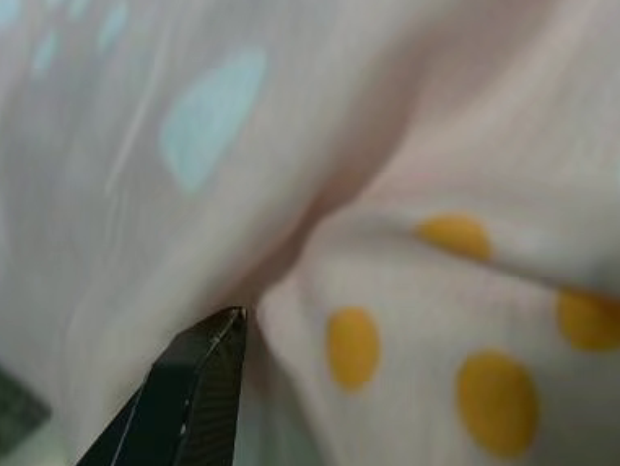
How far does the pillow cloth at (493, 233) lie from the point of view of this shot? About 7.4 centimeters.
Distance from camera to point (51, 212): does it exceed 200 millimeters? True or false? False.
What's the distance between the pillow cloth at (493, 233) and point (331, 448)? About 3.8 centimeters.
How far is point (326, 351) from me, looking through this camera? About 9.1 centimeters.
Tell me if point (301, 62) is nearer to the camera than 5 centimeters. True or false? False.
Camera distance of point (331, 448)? About 8.9 centimeters.
